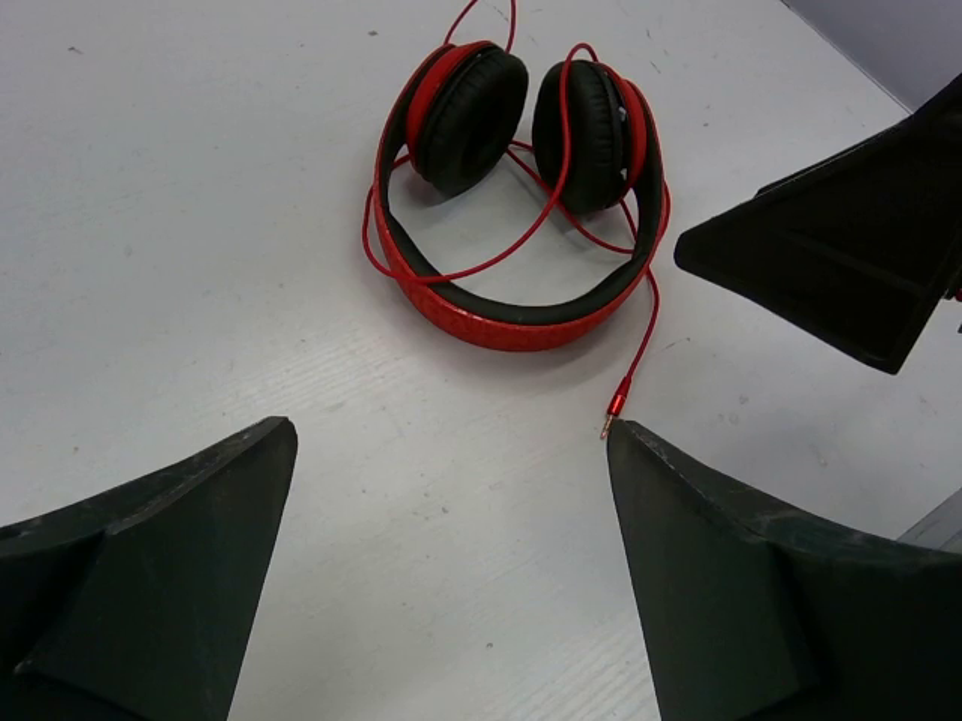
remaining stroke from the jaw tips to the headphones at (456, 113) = 0.229 m.
